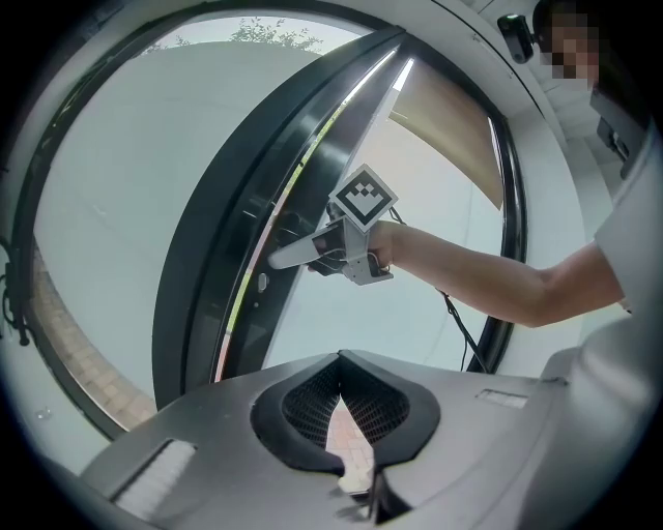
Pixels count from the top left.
What's the distance to pixel column 381, row 241 from the camera position? Say it as you would aloud.
Twenty-one centimetres
Quick check: how far is pixel column 383, row 295 from pixel column 377, row 350? Say it as you would aloud.
Thirteen centimetres
Work out how far pixel column 362, row 239 is from the camera's viewpoint. Say it as you would aloud.
Nineteen centimetres
i need the depth for pixel column 385, row 274
Say it as you would aloud.
Twenty-two centimetres
What is the distance between the camera and pixel column 377, row 350? Say it as you would aloud.
Thirty-three centimetres
